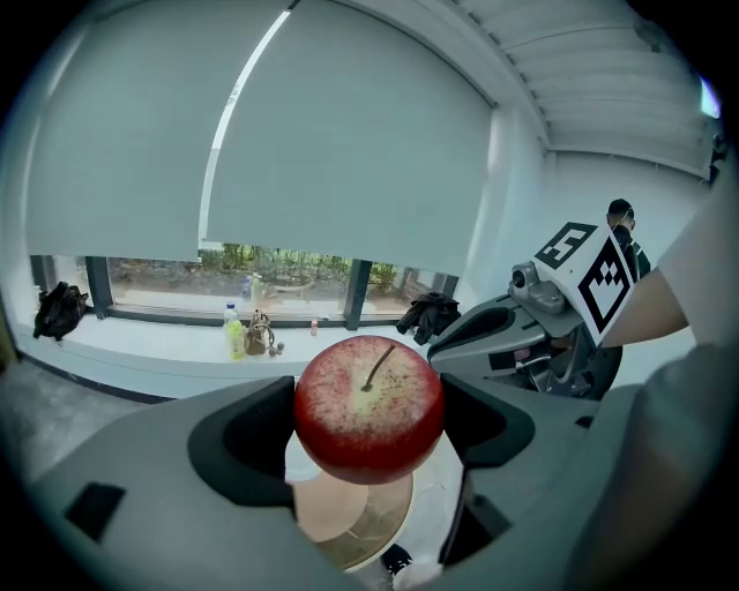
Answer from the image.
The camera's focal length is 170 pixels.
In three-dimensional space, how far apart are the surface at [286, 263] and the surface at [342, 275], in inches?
16.2 in
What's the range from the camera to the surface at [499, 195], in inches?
50.9 in
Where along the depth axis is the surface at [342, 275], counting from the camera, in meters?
1.314 m
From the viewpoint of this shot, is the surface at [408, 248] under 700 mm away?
no
